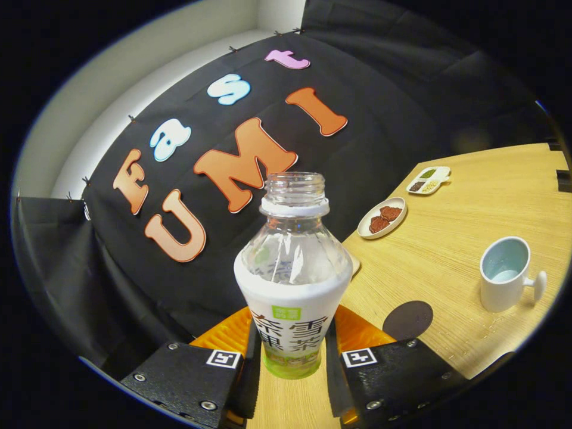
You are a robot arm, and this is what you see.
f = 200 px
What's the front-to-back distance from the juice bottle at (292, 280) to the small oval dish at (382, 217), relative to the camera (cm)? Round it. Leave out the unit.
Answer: 56
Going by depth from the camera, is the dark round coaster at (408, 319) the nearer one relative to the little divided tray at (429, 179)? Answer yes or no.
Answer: yes
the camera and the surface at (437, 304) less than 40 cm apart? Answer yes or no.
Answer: yes
